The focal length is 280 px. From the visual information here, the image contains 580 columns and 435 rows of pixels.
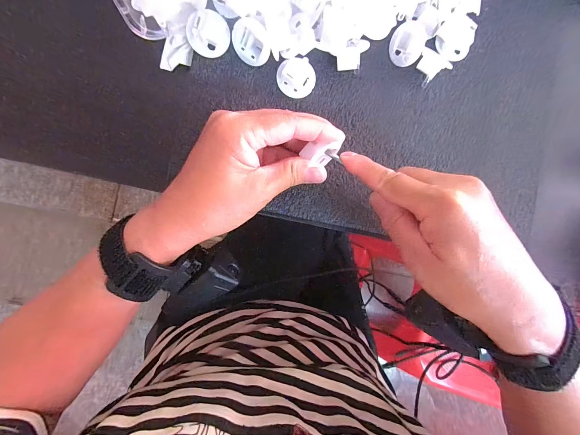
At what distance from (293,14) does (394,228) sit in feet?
0.610

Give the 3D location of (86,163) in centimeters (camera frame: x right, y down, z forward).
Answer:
(-26.1, -6.9, 36.4)

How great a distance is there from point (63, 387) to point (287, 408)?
172mm

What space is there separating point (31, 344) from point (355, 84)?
325 mm

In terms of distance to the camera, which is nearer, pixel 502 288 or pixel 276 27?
pixel 502 288

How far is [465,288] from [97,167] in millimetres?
422

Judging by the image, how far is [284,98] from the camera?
0.248m

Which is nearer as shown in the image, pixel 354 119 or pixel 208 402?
pixel 208 402

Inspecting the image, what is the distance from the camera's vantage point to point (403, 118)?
0.260m

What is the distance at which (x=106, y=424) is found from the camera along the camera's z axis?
0.203m

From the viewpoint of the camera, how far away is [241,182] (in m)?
0.185

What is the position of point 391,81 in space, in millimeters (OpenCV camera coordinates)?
(92, -123, 259)

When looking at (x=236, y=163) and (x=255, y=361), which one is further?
(x=255, y=361)

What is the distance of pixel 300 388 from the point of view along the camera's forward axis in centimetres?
25.1

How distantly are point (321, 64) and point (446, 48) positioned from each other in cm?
12.0

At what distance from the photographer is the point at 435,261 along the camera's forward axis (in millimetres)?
170

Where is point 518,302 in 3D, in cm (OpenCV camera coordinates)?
(13.3, 4.9, 16.6)

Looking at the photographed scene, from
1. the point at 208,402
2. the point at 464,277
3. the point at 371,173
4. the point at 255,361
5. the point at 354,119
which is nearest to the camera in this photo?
the point at 464,277

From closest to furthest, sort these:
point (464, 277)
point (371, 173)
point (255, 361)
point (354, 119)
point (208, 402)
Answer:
point (464, 277), point (371, 173), point (208, 402), point (354, 119), point (255, 361)

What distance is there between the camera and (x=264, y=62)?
0.234 m

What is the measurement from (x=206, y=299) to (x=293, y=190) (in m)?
0.208

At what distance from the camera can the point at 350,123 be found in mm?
254

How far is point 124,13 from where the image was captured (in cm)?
20.2
